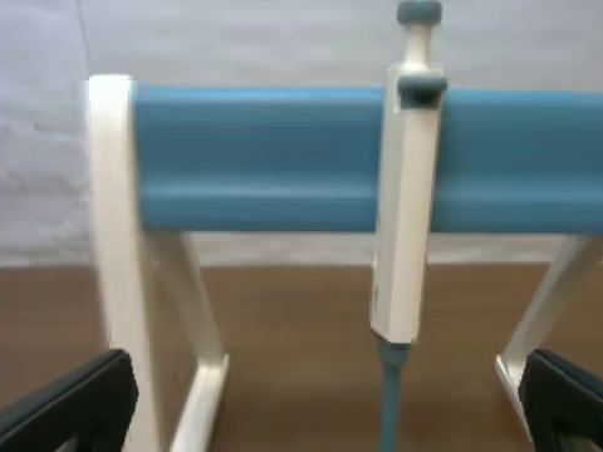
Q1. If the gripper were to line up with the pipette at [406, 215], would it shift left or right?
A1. right

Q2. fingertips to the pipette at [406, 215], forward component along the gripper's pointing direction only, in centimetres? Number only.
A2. 9.9

